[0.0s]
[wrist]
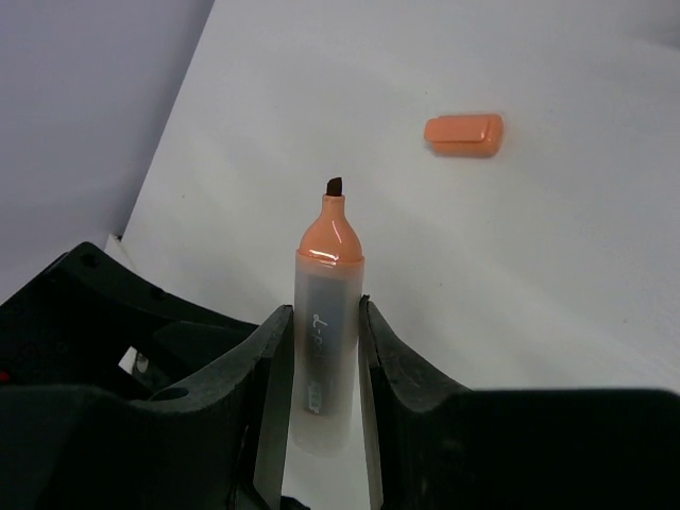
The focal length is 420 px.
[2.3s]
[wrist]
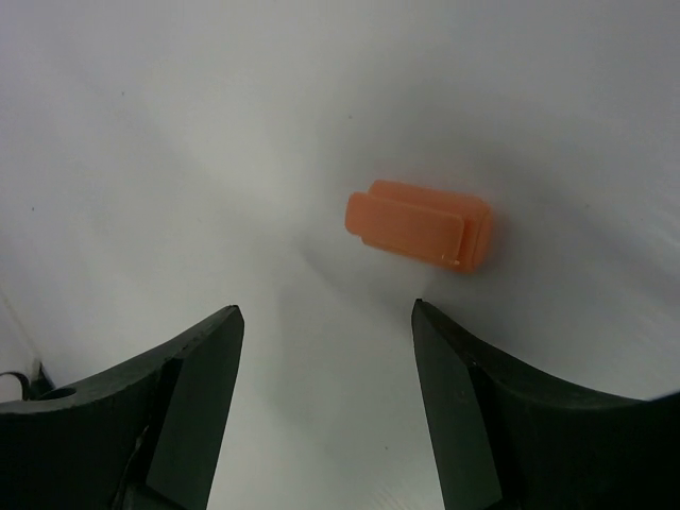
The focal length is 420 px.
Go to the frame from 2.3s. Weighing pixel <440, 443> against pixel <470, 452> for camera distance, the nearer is pixel <470, 452>.
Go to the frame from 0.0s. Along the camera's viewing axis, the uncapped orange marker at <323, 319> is 0.140 metres out.
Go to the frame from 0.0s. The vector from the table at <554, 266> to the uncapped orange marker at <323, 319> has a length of 0.145 metres.
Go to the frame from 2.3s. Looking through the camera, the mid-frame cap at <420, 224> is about 0.125 metres away.
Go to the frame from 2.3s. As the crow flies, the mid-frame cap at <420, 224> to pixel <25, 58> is 0.327 metres.
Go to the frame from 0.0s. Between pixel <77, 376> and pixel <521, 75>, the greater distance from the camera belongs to pixel <521, 75>.
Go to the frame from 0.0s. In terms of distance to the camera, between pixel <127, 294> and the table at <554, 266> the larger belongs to the table at <554, 266>.
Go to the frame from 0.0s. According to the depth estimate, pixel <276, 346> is 0.102 metres from the camera.
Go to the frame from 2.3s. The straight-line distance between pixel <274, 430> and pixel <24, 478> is 0.162 metres.
